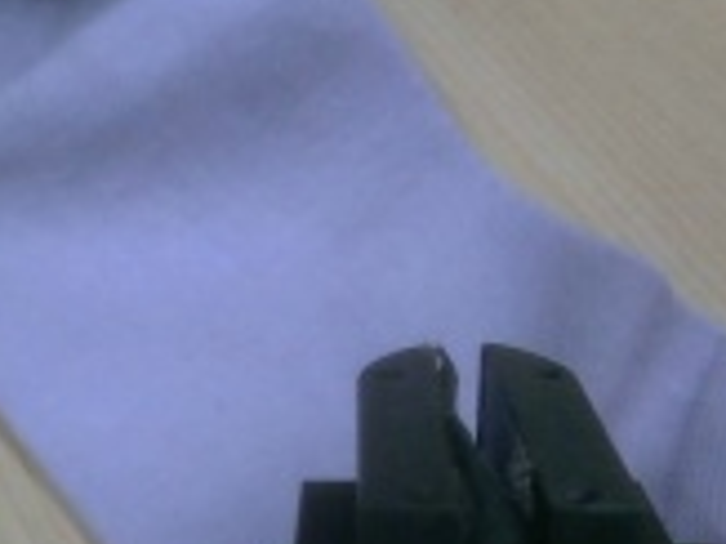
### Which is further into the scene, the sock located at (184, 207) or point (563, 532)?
The sock located at (184, 207) is deeper.

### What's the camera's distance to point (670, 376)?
The depth is 0.14 m.

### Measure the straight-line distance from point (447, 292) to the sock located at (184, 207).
Roughly 0.05 m.

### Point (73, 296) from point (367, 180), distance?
I'd say 0.05 m.

